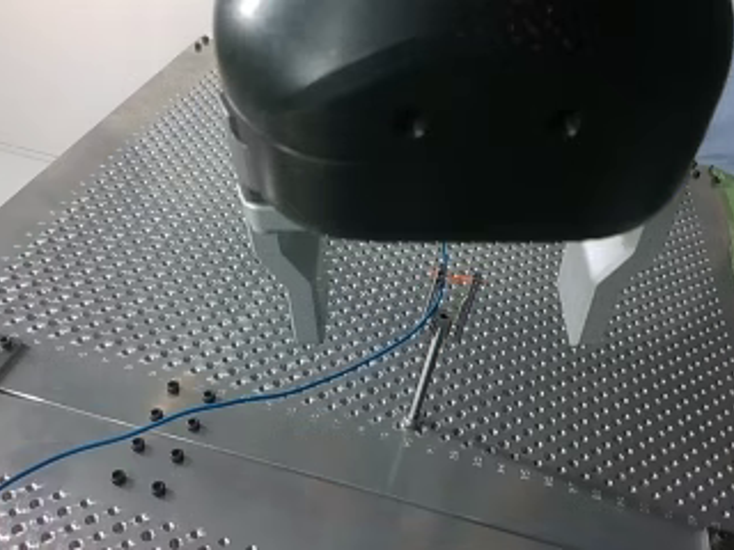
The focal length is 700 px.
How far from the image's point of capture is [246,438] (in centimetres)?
55.1

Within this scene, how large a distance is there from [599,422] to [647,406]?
6.0 cm

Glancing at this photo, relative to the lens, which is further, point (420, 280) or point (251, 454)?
point (420, 280)

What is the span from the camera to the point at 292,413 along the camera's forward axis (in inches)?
22.67

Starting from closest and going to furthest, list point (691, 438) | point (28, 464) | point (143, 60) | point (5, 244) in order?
point (28, 464) < point (691, 438) < point (5, 244) < point (143, 60)

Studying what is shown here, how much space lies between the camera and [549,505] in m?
0.543

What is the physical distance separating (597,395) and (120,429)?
0.419 m

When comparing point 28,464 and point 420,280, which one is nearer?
point 28,464

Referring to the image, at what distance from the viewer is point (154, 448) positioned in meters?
0.532

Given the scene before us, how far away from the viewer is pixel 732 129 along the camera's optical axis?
112.2 centimetres

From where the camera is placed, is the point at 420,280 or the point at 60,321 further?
the point at 420,280

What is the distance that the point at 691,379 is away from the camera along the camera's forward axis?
26.82 inches

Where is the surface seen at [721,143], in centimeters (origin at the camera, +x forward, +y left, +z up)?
(110.3, -56.6, 21.1)

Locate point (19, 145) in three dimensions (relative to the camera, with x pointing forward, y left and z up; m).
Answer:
(1.941, 0.936, 0.349)

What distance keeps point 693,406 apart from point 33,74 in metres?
1.718

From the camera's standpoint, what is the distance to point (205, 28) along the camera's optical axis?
1603mm

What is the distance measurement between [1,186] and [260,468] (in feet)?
5.331

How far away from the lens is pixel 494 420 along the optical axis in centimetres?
60.2

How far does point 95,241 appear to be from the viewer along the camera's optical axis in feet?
2.309

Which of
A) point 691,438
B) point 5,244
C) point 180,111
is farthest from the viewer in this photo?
point 180,111

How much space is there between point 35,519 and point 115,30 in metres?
1.432

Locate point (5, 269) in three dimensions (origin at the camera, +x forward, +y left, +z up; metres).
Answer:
(0.654, 0.330, 0.005)

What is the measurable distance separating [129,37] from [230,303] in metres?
1.223
